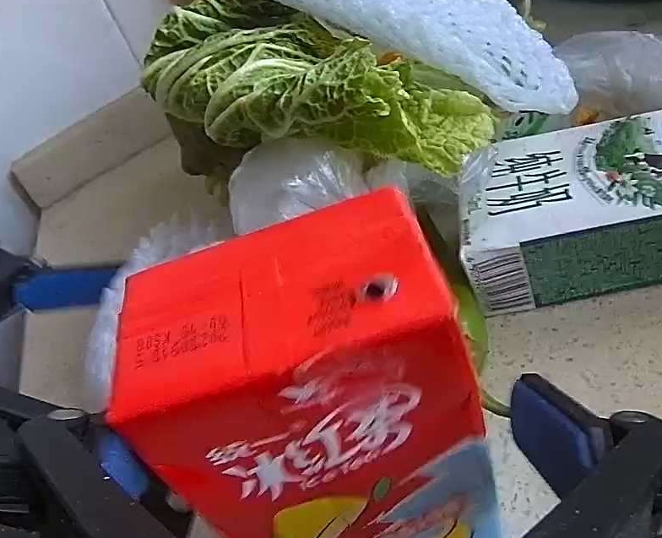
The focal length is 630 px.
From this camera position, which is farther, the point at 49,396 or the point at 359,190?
the point at 49,396

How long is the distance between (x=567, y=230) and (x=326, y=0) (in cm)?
10.7

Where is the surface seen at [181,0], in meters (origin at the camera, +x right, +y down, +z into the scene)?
(-0.108, -0.189, 0.410)

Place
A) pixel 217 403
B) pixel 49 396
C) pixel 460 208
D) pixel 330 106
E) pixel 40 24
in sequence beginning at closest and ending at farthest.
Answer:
pixel 217 403 → pixel 330 106 → pixel 460 208 → pixel 49 396 → pixel 40 24

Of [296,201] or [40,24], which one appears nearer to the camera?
[296,201]

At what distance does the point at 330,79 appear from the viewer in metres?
0.18

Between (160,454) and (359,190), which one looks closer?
(160,454)

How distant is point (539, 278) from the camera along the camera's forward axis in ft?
0.69

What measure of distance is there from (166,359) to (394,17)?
0.12 metres

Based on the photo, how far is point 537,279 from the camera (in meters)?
0.21

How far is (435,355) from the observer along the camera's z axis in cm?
9.6

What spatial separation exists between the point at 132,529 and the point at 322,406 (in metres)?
0.04

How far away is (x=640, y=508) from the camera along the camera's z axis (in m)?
0.07

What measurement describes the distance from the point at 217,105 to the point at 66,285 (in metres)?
0.13

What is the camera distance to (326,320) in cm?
9.8

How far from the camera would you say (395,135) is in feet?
0.58

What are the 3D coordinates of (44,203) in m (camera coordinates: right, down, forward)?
(-0.219, -0.048, 0.445)

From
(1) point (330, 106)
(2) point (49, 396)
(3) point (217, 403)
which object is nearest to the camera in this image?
(3) point (217, 403)

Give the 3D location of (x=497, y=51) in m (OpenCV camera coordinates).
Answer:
(0.048, -0.063, 0.170)

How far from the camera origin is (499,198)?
211 mm

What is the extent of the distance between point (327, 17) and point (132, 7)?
10.71 inches

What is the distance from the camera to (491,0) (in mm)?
169

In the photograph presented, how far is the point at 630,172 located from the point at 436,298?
0.13 meters
